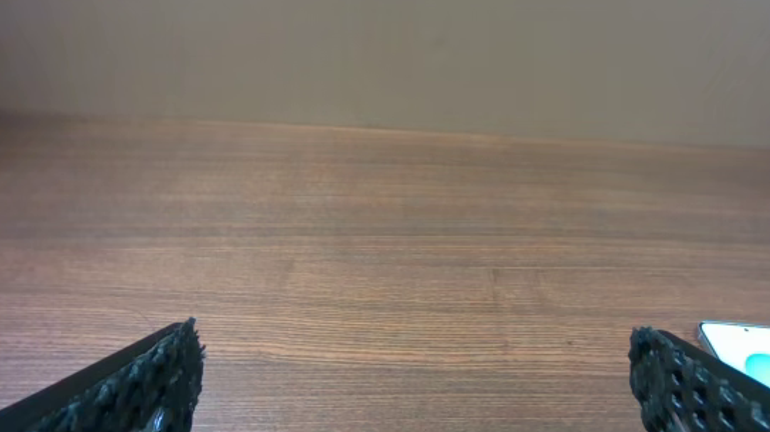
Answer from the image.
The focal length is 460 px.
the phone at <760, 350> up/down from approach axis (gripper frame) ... 168 millimetres down
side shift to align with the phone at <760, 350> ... 233 millimetres to the right
